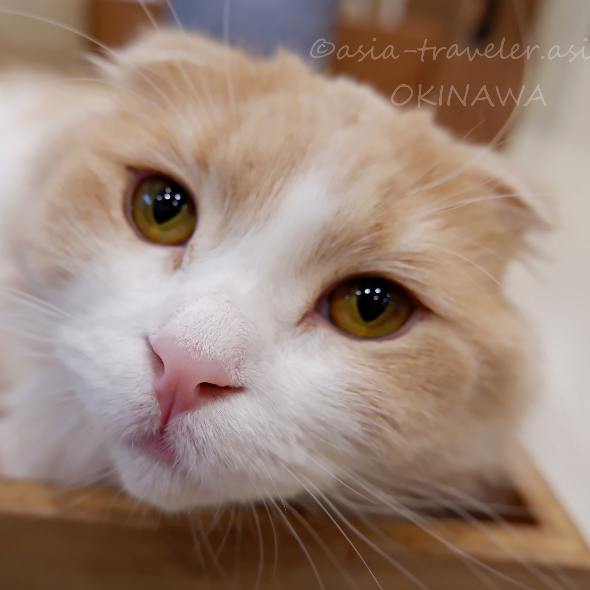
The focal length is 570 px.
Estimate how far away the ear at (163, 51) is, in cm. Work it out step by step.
Edges: (91, 60), (226, 44)
Physical span ≈ 4.2 cm
Apparent span = √((226 − 91)² + (60 − 44)²) = 136 px
Distance = focal length × physical span ÷ apparent span = 570 × 4.2 ÷ 136 = 17.6 cm
